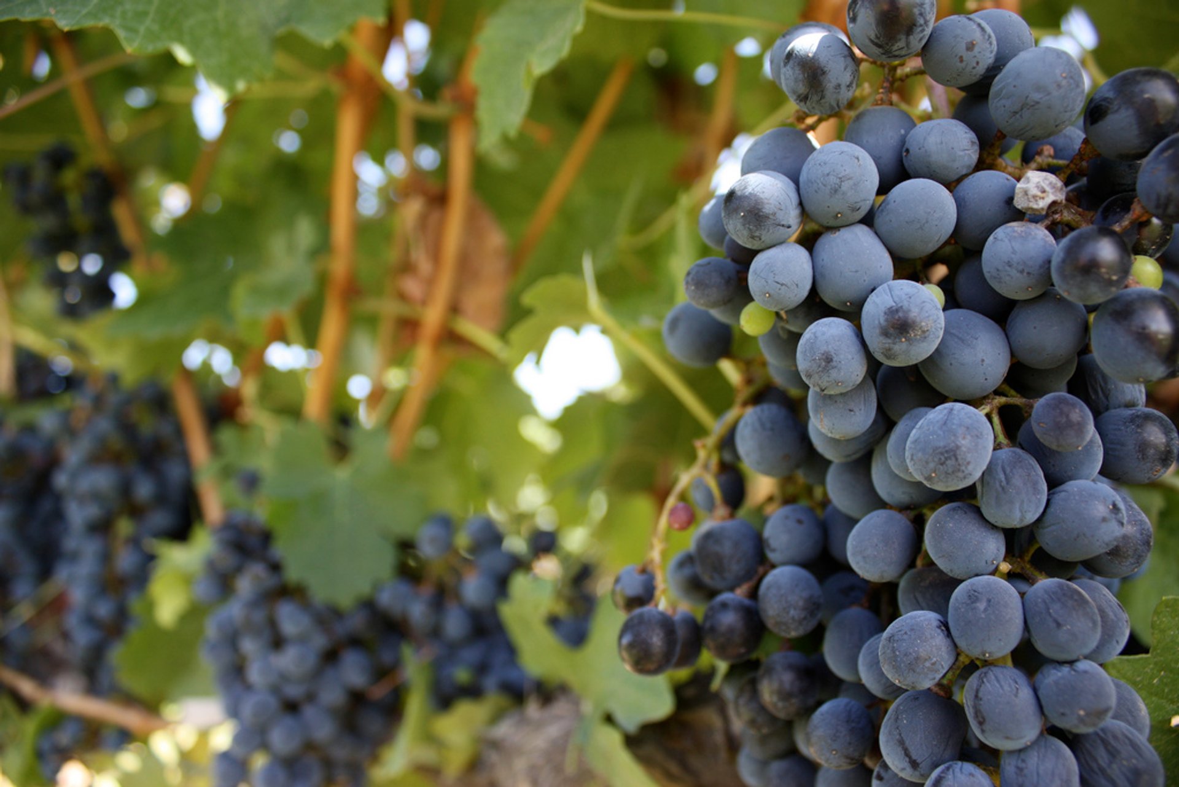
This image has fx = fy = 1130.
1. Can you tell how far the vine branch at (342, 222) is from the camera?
0.502 metres
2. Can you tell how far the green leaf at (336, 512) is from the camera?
0.471 metres
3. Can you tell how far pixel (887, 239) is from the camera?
0.279 metres
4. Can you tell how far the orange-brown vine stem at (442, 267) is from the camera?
0.501 metres
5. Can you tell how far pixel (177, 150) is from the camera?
0.621 metres
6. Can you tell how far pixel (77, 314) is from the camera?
0.543 metres
